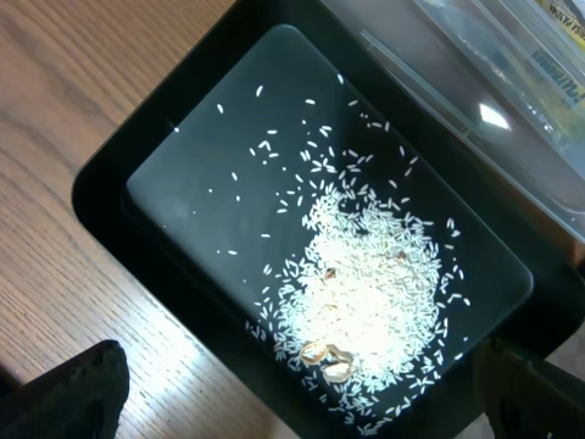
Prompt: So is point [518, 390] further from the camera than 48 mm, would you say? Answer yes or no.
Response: Yes.

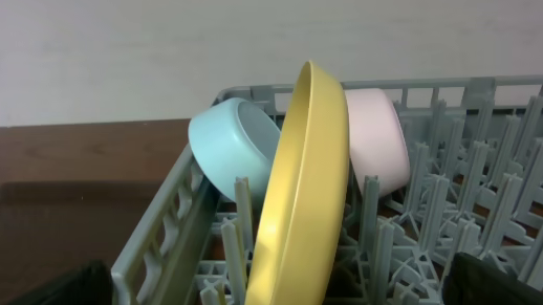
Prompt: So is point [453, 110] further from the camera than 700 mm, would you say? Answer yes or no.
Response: No.

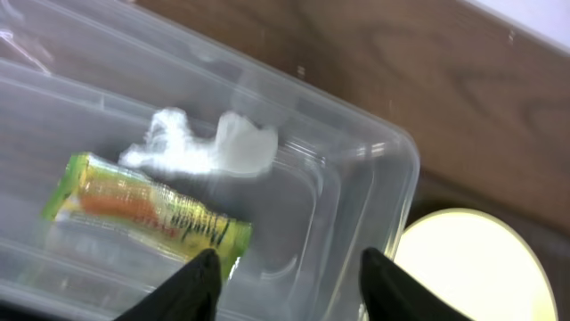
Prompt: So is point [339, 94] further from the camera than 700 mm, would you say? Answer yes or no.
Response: No.

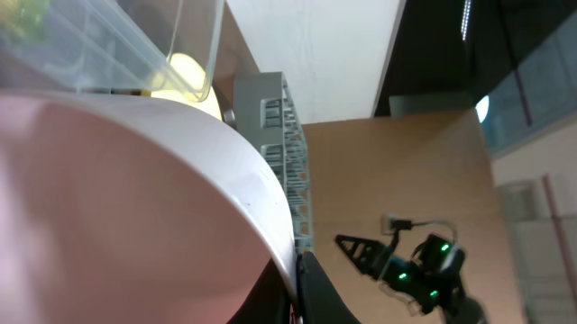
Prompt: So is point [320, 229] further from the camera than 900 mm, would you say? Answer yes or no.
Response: Yes.

